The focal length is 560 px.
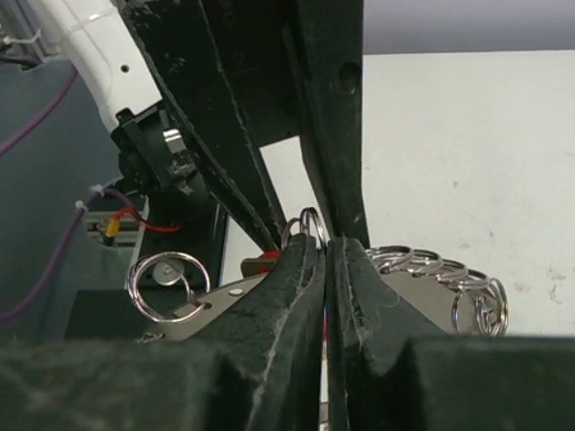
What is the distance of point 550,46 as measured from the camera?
2.480 feet

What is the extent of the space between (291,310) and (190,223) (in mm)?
494

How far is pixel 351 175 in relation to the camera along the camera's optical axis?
0.183 m

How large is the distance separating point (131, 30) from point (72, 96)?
629mm

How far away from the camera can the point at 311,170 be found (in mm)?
191

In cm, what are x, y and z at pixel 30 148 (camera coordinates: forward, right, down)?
(68.2, -30.3, -8.0)

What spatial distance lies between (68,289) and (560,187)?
51.7 centimetres

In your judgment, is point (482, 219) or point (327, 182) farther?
point (482, 219)

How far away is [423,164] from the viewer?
0.616 metres

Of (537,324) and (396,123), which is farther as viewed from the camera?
(396,123)

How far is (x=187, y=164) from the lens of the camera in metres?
0.502

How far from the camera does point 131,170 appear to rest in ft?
1.630

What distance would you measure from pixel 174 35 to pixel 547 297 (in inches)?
18.30

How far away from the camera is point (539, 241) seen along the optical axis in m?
0.544

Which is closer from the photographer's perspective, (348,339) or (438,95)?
(348,339)

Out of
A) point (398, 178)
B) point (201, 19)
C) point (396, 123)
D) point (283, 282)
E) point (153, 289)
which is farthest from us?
point (396, 123)

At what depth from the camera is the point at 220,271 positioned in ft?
1.836

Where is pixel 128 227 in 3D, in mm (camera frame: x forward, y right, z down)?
(586, -160, 11)

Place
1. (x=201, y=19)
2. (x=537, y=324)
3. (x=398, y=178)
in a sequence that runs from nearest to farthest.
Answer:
(x=201, y=19) < (x=537, y=324) < (x=398, y=178)

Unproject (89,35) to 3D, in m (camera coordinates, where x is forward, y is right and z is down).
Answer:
(0.460, -0.161, -0.148)

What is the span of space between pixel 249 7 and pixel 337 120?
44 millimetres

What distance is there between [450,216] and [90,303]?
1.196ft

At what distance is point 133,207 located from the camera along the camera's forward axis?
1.895 ft
